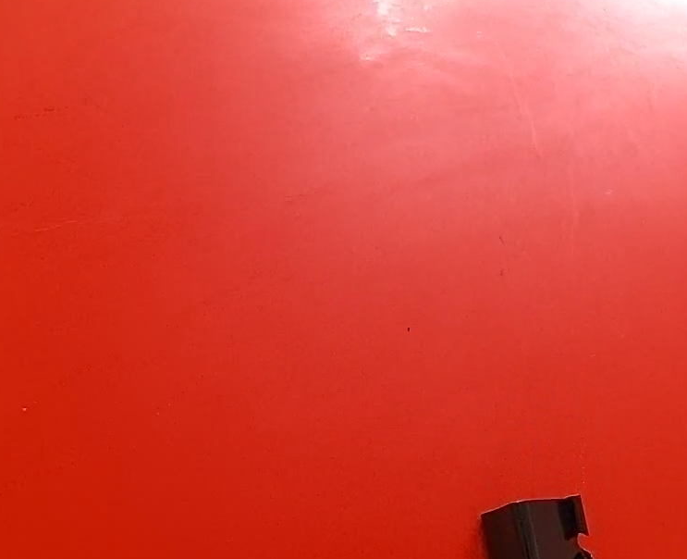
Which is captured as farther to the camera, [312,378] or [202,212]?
[202,212]

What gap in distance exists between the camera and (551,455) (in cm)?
13.4

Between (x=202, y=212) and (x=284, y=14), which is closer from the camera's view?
(x=202, y=212)

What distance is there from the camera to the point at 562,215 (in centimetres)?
17.3

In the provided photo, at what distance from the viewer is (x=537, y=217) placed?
0.565ft

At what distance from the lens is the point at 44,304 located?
6.54 inches

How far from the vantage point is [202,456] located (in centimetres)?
14.0

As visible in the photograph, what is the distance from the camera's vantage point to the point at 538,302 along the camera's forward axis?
0.157 m

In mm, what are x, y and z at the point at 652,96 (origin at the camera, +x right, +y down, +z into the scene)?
(121, -84, 205)

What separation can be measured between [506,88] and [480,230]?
2.77 inches

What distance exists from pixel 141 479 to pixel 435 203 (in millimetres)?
117

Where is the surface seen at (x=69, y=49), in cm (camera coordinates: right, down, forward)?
(-13.5, -11.5, 23.5)

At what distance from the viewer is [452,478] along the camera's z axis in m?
0.133

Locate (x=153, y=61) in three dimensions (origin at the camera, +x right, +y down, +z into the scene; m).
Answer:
(-0.083, -0.095, 0.221)

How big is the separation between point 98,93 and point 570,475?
0.224 meters

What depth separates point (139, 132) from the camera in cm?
19.9

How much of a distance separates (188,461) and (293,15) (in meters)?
0.185

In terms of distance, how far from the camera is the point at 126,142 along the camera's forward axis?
19.8cm

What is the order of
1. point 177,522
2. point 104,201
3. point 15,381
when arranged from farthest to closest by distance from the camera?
point 104,201 → point 15,381 → point 177,522

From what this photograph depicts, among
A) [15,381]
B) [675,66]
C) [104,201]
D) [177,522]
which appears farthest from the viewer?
[675,66]

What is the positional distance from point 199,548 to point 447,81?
175 mm

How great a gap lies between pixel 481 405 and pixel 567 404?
24mm

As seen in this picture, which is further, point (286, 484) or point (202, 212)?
point (202, 212)
